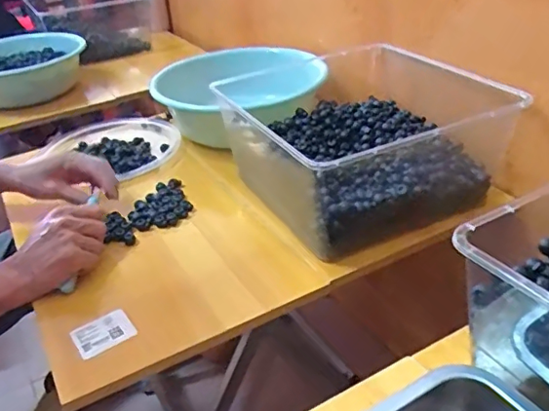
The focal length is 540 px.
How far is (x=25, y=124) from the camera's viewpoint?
1.146 metres

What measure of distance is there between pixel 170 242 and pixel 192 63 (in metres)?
0.420

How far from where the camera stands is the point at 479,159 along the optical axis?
73.4 cm

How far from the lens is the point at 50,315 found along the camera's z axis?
60.9 cm

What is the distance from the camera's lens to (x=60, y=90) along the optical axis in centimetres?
127.1

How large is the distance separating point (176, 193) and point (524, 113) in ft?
1.527

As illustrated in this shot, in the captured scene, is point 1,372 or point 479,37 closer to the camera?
point 479,37

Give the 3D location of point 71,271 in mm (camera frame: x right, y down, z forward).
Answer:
(-234, 76, 617)

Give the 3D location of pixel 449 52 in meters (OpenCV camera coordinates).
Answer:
(0.244, -0.215, 0.774)

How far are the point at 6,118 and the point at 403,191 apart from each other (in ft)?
2.802

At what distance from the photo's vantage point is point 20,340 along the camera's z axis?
3.835ft

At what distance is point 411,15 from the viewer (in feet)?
2.681

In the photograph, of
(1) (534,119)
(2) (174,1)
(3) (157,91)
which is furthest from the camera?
(2) (174,1)

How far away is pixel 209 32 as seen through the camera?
1.718 m

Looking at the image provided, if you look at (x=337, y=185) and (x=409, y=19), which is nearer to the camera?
(x=337, y=185)

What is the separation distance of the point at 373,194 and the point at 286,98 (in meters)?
0.314

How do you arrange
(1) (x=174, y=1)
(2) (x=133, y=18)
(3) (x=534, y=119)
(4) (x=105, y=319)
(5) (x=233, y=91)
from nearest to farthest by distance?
(4) (x=105, y=319) < (3) (x=534, y=119) < (5) (x=233, y=91) < (2) (x=133, y=18) < (1) (x=174, y=1)

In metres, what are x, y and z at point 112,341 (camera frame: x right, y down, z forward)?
(-0.167, 0.140, 0.553)

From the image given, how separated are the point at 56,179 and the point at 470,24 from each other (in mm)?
596

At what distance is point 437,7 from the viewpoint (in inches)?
30.23

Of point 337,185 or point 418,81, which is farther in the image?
point 418,81

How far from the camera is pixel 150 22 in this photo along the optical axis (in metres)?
1.637

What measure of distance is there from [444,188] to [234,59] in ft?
1.641
